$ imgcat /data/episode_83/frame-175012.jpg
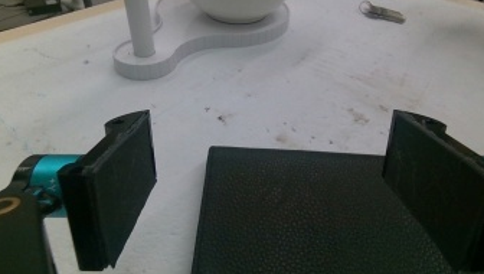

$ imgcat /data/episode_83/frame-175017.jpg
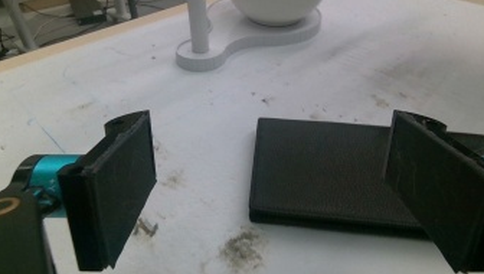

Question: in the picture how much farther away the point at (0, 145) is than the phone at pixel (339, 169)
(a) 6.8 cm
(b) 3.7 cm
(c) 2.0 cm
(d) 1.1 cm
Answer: b

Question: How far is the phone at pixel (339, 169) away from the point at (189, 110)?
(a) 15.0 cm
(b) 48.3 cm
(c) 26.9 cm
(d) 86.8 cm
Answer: a

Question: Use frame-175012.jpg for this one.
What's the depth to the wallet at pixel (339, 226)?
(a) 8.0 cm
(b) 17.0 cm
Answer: b

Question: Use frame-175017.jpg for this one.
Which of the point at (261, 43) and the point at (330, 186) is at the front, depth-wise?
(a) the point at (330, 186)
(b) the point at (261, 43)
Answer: a

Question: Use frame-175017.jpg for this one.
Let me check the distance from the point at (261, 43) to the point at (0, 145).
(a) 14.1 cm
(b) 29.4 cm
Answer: b

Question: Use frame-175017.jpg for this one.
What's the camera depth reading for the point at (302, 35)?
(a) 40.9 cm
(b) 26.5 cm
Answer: a

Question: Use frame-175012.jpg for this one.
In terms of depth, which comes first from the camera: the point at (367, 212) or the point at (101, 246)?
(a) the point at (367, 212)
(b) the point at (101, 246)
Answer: b

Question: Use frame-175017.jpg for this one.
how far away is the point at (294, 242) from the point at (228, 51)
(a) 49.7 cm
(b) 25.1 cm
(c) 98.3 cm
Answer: b

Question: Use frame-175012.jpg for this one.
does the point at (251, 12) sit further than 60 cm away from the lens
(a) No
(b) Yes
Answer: a

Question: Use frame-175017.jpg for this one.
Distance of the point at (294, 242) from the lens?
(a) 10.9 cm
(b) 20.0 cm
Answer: b

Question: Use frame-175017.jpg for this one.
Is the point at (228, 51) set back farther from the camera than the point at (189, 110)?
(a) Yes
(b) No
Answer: a

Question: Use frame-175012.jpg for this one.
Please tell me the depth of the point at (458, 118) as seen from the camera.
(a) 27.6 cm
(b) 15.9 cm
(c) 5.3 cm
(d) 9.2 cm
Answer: a

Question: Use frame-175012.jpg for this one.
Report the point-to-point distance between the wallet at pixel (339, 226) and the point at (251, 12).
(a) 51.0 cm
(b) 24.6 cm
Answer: b

